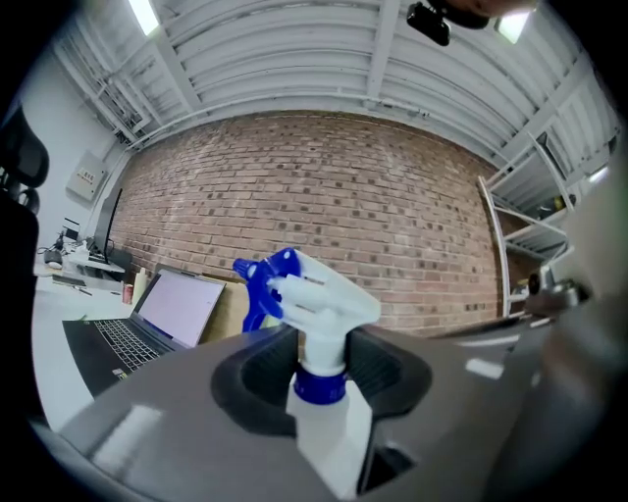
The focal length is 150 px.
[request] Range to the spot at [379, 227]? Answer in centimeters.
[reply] 71.1 centimeters
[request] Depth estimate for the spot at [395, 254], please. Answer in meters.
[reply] 0.675 meters
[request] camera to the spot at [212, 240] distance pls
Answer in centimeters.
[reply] 69.9 centimeters
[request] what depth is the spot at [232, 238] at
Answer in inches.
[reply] 27.6 inches
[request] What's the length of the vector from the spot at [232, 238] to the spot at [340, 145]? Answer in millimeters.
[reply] 896 millimeters
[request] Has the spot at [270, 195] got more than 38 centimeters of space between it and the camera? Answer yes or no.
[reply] yes
